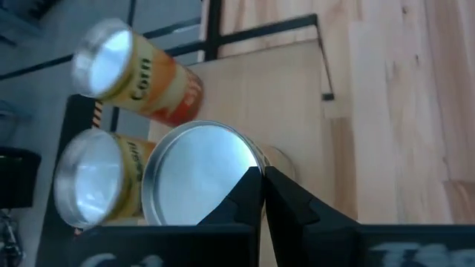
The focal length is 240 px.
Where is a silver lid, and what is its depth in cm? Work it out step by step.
Location: (198, 172)
Opposite edges: (143, 209), (239, 133)
Span in pixels = √((239 - 143)² + (209 - 133)²) = 122 px
Real span ≈ 6.4 cm
Distance from the camera = focal length × real span / span in pixels = 240 × 6.4 / 122 = 12.6 cm
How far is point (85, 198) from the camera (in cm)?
16.4
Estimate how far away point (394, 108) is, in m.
0.312
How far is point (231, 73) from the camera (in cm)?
25.0
